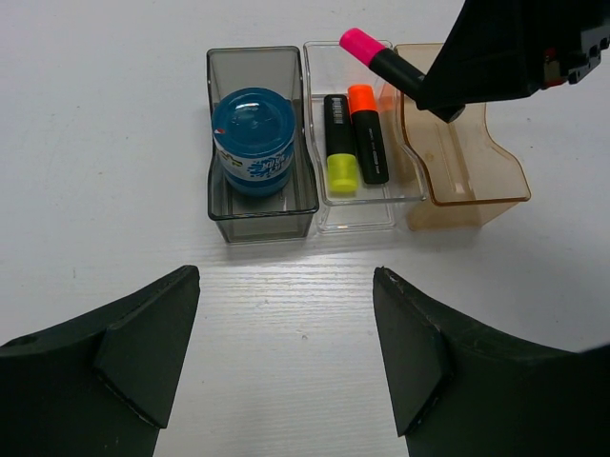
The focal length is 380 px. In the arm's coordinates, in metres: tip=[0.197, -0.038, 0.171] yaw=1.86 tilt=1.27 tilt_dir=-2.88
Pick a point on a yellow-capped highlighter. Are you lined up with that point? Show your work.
Yellow-capped highlighter: pixel (341, 162)
Going straight down, the gripper lands at: (274, 329)
Offset right in the picture ≈ 0.055 m
Offset up in the picture ≈ 0.146 m
Picture right, in the arm's axes = (cos(yaw), sin(yaw)) = (cos(1.86), sin(1.86)) = (-0.285, 0.958)
Picture up, in the arm's axes = (-sin(yaw), cos(yaw)) = (-0.958, -0.285)
Move = offset right * picture right + offset up * picture up = 0.055 * (-0.285, 0.958) + 0.146 * (-0.958, -0.285) = (-0.156, 0.011) m
Target = tip + move = (0.197, -0.038) + (-0.156, 0.011) = (0.041, -0.027) m
Length of the move = sqrt((-0.156)^2 + 0.011^2) = 0.156 m
Lined up (within 0.02 m)? 0.156 >= 0.02, so no
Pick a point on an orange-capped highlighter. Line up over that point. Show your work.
Orange-capped highlighter: pixel (363, 107)
Going straight down, the gripper lands at: (274, 329)
Offset right in the picture ≈ 0.079 m
Offset up in the picture ≈ 0.209 m
Picture right, in the arm's axes = (cos(yaw), sin(yaw)) = (cos(1.86), sin(1.86)) = (-0.285, 0.958)
Picture up, in the arm's axes = (-sin(yaw), cos(yaw)) = (-0.958, -0.285)
Move = offset right * picture right + offset up * picture up = 0.079 * (-0.285, 0.958) + 0.209 * (-0.958, -0.285) = (-0.223, 0.016) m
Target = tip + move = (0.197, -0.038) + (-0.223, 0.016) = (-0.026, -0.022) m
Length of the move = sqrt((-0.223)^2 + 0.016^2) = 0.224 m
Lined up to begin with (within 0.02 m)? 0.224 >= 0.02, so no
